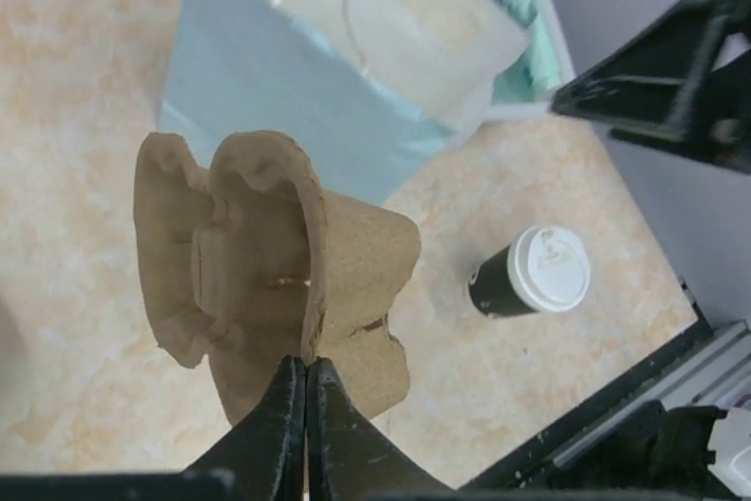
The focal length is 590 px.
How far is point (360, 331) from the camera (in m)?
0.164
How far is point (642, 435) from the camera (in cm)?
67.3
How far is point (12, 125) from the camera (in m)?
0.552
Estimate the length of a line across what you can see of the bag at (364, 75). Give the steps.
Physical span ≈ 23.6 cm
Endpoints: (176, 36), (487, 101)
Apparent span = √((487 − 176)² + (101 − 36)²) = 318 px
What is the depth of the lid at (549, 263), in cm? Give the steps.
Physical span ≈ 8.4 cm
Endpoints: (549, 226), (549, 311)
Apparent span = 311 − 226 = 85 px
Distance = focal length × physical span / apparent span = 590 × 8.4 / 85 = 58.3 cm
